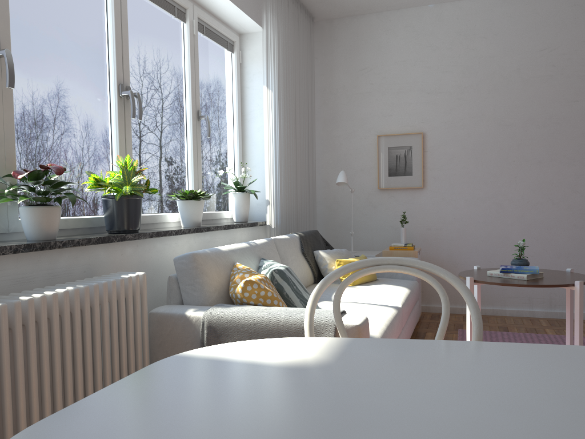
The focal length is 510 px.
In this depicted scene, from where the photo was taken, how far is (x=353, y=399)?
724mm

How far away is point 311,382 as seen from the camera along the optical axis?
31.3 inches

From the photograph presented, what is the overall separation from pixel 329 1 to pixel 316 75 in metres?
0.74

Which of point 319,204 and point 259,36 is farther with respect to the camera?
point 319,204

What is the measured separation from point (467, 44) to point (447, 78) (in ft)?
1.10

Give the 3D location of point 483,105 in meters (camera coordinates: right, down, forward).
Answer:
(1.75, -1.13, 4.65)

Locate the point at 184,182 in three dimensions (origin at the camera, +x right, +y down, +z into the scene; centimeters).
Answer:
(-72, -31, 335)

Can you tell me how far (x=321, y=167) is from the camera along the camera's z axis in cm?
518

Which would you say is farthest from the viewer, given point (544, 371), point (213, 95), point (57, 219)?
point (213, 95)

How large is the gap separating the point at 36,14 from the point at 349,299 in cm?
229

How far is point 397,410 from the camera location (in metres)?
0.68

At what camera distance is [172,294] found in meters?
2.39

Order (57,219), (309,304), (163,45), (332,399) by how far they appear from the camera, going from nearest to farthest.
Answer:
(332,399) < (309,304) < (57,219) < (163,45)

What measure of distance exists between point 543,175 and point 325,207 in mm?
2032

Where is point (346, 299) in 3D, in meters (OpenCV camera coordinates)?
(0.35, 0.46, 3.26)

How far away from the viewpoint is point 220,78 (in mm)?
3844

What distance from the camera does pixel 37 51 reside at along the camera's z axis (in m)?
2.21

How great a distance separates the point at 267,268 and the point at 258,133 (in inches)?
66.5

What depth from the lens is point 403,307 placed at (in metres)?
3.13

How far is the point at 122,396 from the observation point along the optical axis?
753mm

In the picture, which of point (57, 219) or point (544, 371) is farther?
point (57, 219)

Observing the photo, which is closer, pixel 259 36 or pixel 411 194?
pixel 259 36

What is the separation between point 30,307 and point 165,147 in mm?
1727
